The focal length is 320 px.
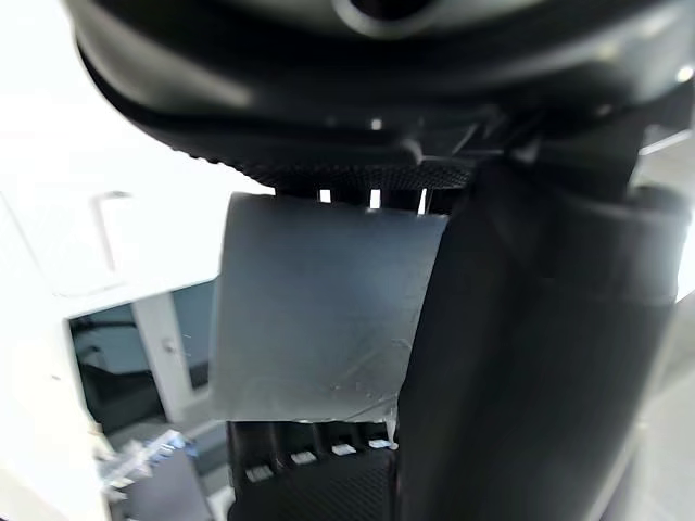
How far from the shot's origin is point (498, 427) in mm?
53

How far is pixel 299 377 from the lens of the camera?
0.078 m

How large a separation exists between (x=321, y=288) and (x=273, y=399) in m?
0.029

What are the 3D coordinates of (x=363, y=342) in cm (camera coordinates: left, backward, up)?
(0.0, -7.9, -1.6)

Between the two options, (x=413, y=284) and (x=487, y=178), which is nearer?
(x=487, y=178)

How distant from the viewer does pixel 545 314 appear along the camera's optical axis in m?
0.049

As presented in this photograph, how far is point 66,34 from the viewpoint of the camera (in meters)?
0.542

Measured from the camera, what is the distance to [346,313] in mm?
79

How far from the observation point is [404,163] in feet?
0.193

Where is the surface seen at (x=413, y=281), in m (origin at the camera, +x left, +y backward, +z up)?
(-0.013, -0.081, -0.001)

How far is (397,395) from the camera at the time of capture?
3.07 inches

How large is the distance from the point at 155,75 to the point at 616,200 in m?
0.068

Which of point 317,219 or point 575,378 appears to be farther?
point 317,219

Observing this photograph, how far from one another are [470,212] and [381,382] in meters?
0.046

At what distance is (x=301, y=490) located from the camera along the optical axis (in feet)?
0.295

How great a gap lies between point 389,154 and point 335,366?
1.95 inches

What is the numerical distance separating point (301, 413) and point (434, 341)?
39 millimetres

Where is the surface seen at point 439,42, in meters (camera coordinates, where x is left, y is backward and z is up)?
(-0.010, -0.042, 0.030)

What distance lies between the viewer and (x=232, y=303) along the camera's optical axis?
7.8cm

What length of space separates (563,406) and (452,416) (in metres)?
0.018
